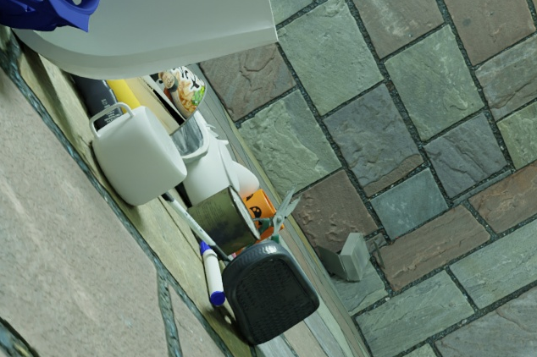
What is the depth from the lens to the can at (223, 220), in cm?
111.3
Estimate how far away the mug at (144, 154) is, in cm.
82.3
